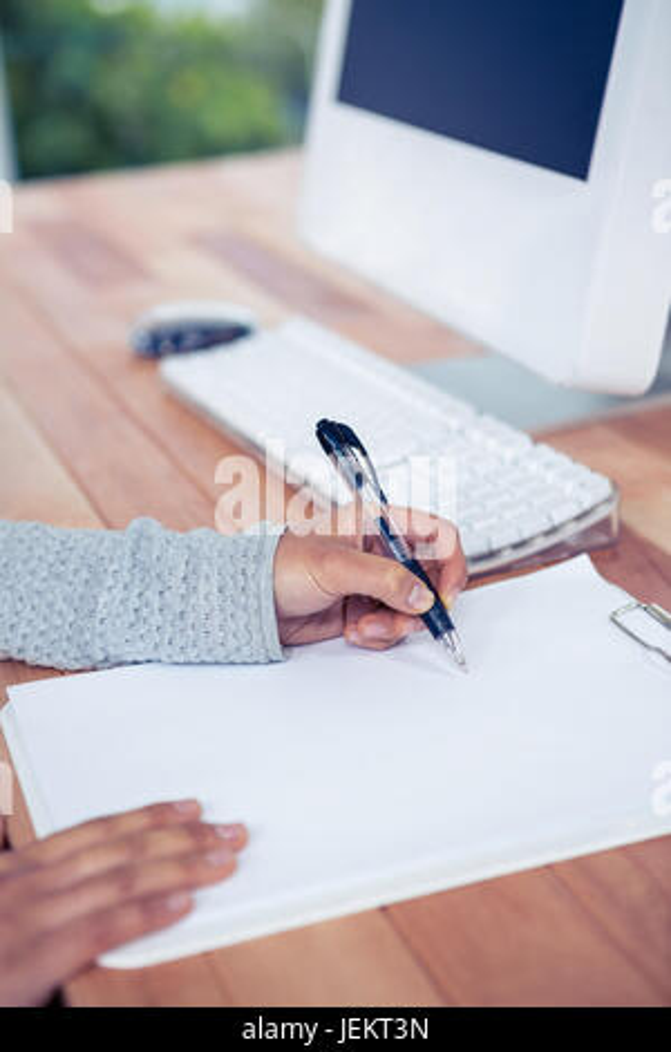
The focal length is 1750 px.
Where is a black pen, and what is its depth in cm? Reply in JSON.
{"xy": [383, 522], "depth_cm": 97.6}
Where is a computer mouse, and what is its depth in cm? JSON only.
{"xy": [188, 327], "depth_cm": 137.8}
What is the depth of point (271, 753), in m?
0.885
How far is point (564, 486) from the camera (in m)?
1.065
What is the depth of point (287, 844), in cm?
83.3
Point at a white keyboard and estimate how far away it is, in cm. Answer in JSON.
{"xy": [399, 439], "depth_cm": 113.4}
